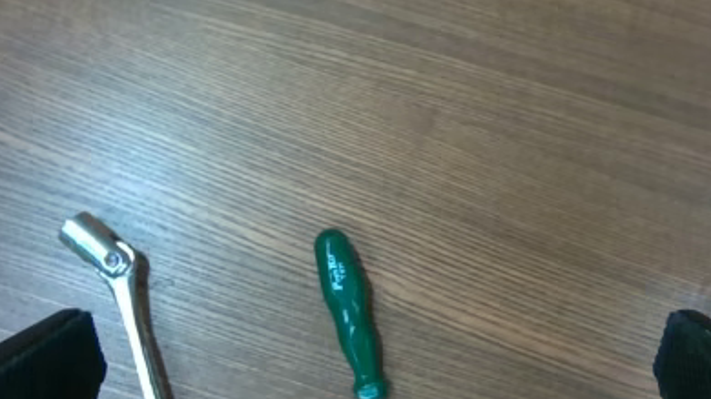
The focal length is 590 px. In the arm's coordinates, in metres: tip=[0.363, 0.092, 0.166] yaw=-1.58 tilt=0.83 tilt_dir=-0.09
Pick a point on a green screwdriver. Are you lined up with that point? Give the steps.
Green screwdriver: at (340, 270)
Spot straight below the gripper: (345, 351)
Offset right in the picture ≈ -0.003 m
Offset up in the picture ≈ 0.033 m
Picture right, in the arm's axes = (cos(yaw), sin(yaw)) = (cos(-1.58), sin(-1.58)) = (-0.009, -1.000)
Picture up, in the arm's axes = (-sin(yaw), cos(yaw)) = (1.000, -0.009)
Move = offset right * picture right + offset up * picture up = -0.003 * (-0.009, -1.000) + 0.033 * (1.000, -0.009) = (0.033, 0.003) m
Target = tip + move = (0.363, 0.092) + (0.033, 0.003) = (0.396, 0.095) m
Length of the move = sqrt(0.033^2 + 0.003^2) = 0.033 m
Lined up (within 0.02 m)? 0.033 >= 0.02, so no
